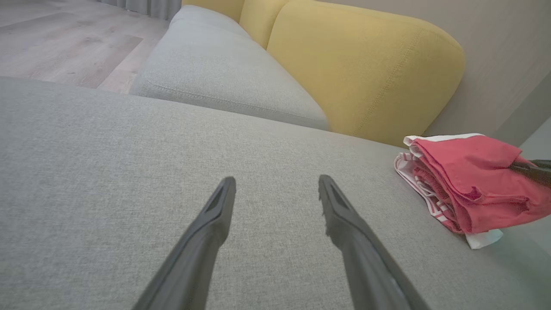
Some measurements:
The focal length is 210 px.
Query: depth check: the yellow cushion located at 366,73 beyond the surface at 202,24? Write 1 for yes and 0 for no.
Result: 0
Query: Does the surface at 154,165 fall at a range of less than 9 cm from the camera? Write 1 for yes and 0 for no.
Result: 0
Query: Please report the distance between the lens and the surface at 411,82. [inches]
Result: It's 22.3 in away.
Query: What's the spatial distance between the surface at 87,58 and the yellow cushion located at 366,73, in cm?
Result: Somewhere around 151.4 cm.
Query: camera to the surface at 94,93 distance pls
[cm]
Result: 29.1 cm from the camera.
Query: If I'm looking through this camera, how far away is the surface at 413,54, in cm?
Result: It's 53.6 cm away.
